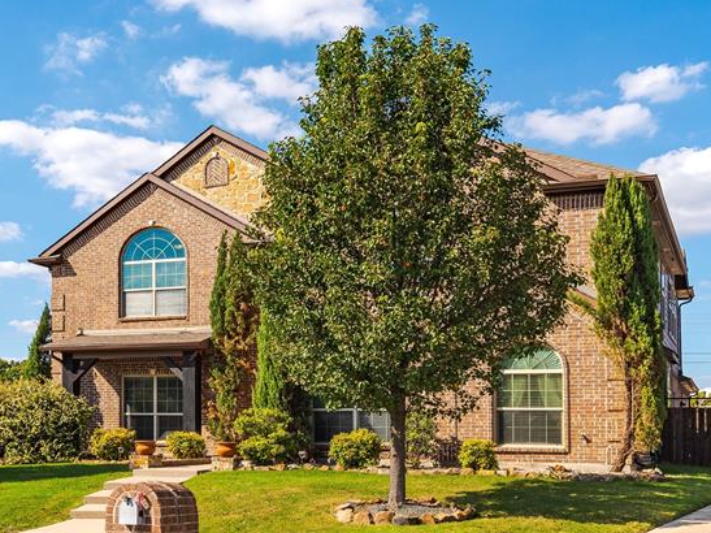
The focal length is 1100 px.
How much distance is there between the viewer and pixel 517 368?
25280mm

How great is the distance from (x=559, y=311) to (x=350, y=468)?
8406 millimetres

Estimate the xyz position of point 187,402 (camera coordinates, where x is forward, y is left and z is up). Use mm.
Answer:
(28344, 4279, -3457)

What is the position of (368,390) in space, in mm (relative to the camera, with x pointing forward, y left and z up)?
(16956, -202, -1895)

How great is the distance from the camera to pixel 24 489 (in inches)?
852

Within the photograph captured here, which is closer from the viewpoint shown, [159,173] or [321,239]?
[321,239]

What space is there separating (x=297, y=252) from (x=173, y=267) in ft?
43.3

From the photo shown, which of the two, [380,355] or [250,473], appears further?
[250,473]

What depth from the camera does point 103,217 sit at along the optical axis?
101 ft

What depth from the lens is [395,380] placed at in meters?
16.8

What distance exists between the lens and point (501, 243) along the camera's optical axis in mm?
16763

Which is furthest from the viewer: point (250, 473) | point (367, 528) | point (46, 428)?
point (46, 428)

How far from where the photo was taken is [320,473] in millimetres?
22933

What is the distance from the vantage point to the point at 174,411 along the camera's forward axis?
29245mm

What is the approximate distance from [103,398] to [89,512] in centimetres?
1094

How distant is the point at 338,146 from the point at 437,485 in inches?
287

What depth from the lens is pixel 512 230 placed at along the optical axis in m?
17.1

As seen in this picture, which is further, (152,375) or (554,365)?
(152,375)

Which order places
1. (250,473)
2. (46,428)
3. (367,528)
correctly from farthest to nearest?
1. (46,428)
2. (250,473)
3. (367,528)

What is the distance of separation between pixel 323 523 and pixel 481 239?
4.93m

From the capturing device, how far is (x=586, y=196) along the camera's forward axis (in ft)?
84.1

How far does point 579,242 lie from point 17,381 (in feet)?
49.0

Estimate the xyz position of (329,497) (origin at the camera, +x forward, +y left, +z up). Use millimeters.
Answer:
(19173, 444, -3964)
